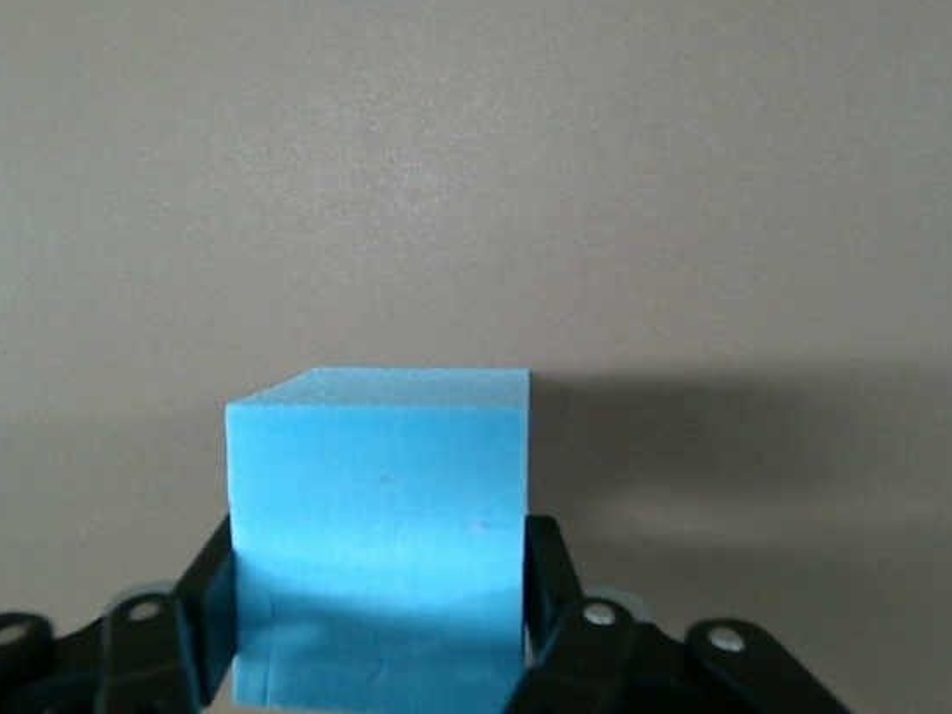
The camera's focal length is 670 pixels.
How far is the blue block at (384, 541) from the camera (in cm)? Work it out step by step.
Physical size ≈ 5.4 cm
Edges: (234, 541), (522, 541)
Size in pixels = 522 - 234 = 288 px
Distance from the camera = focal length * physical size / size in pixels = 670 * 5.4 / 288 = 12.6 cm
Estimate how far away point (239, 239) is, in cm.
19.5
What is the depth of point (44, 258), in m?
0.20
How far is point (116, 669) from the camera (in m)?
0.10
